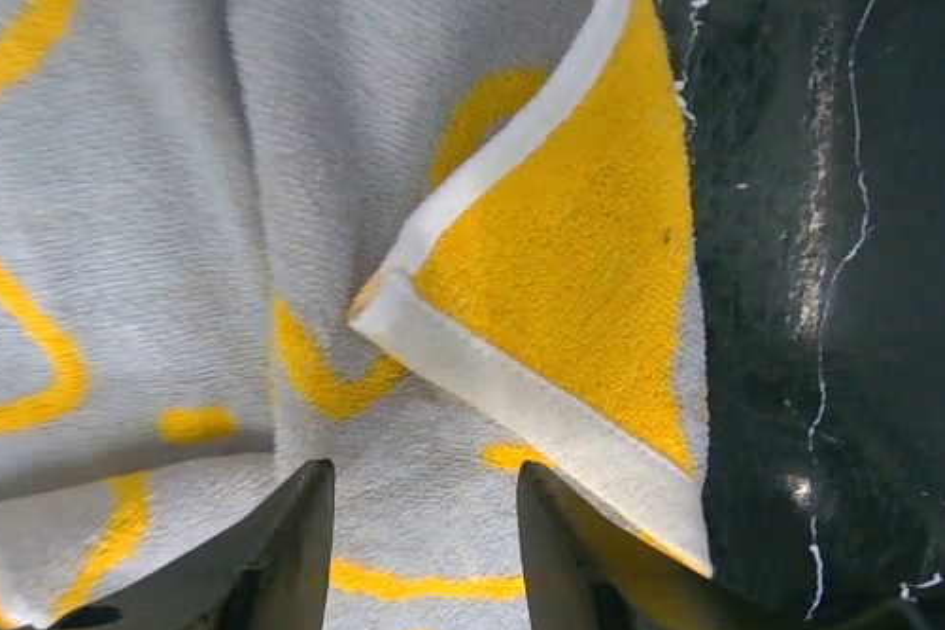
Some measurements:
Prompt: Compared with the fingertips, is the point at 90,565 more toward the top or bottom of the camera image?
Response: Bottom

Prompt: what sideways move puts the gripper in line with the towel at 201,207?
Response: Left 4.7 centimetres

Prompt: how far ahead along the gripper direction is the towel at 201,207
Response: 4.7 centimetres

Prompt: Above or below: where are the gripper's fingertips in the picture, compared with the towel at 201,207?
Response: Below

